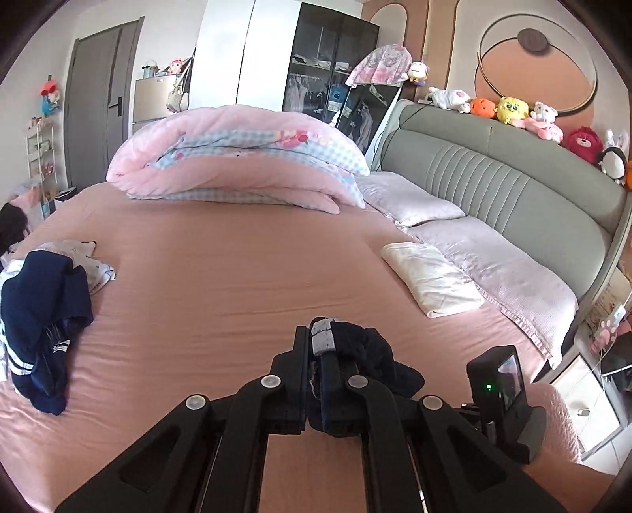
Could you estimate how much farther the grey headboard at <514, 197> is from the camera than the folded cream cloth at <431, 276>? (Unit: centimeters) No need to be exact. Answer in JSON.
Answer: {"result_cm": 22}
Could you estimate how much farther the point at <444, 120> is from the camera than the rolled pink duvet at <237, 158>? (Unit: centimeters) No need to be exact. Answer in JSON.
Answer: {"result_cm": 37}
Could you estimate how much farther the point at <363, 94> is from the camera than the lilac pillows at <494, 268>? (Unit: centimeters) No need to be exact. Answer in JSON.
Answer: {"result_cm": 131}
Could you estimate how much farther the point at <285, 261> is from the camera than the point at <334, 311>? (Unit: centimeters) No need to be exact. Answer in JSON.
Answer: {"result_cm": 11}
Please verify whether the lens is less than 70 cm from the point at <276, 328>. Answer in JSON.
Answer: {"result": true}
